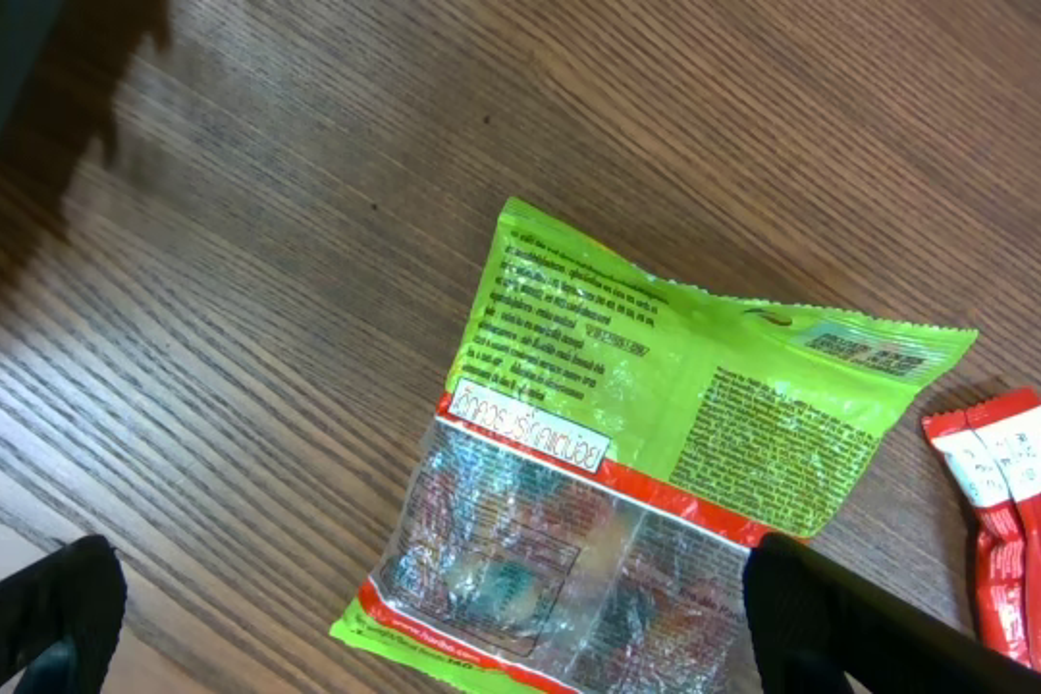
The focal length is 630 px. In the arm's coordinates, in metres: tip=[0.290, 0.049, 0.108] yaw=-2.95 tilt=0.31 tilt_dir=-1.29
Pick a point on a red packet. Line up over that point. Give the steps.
Red packet: at (1007, 421)
Where the gripper would land: (445, 407)
Error right in the picture ~ 0.184 m
Error up in the picture ~ -0.004 m
Picture right, in the arm's axes = (cos(yaw), sin(yaw)) = (cos(-2.95), sin(-2.95)) = (-0.982, -0.190)
Picture up, in the arm's axes = (-sin(yaw), cos(yaw)) = (0.190, -0.982)
Move = error right * picture right + error up * picture up = 0.184 * (-0.982, -0.190) + (-0.004) * (0.190, -0.982) = (-0.181, -0.031) m
Goal = tip + move = (0.290, 0.049) + (-0.181, -0.031) = (0.109, 0.018) m
Length of the move = sqrt((-0.181)**2 + (-0.031)**2) = 0.184 m
Lined up already (within 0.02 m)? 0.184 >= 0.02, so no
